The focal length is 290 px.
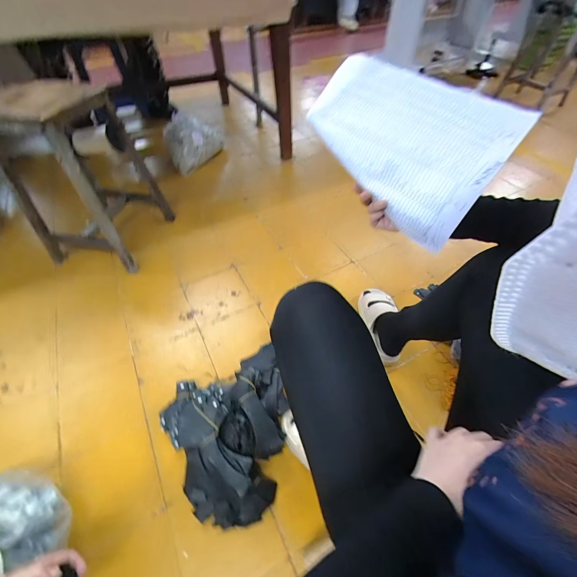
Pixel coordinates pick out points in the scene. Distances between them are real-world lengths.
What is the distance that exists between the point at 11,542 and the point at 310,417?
574 millimetres

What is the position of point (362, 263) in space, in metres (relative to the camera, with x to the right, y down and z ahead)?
(0.270, -0.089, 1.051)

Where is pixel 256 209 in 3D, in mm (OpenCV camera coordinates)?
(-148, -363, 1326)

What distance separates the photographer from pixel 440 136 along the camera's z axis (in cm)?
38.2

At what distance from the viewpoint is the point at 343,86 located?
44.2 cm

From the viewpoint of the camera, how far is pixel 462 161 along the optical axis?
0.37 m

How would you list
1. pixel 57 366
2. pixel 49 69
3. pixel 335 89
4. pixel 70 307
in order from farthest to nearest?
pixel 49 69 > pixel 70 307 > pixel 57 366 > pixel 335 89

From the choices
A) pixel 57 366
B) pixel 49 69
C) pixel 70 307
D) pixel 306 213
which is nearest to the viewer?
pixel 57 366

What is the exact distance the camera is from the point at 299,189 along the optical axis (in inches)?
57.13

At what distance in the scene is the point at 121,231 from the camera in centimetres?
120.0

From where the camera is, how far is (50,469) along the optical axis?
648 millimetres

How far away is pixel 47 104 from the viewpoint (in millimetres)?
853

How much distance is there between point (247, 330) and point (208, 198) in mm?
816

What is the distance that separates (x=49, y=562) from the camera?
44.7cm

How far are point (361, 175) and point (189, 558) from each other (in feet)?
2.54

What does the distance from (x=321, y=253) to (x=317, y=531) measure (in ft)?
2.60

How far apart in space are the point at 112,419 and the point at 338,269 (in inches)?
31.76

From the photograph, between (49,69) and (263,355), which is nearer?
(263,355)

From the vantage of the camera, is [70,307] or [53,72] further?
[53,72]

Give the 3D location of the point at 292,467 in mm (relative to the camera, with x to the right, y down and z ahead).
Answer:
(10, 412, 667)

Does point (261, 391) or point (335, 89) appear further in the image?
point (261, 391)

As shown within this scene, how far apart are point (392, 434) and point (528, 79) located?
2596mm

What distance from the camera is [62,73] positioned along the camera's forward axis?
63.96 inches
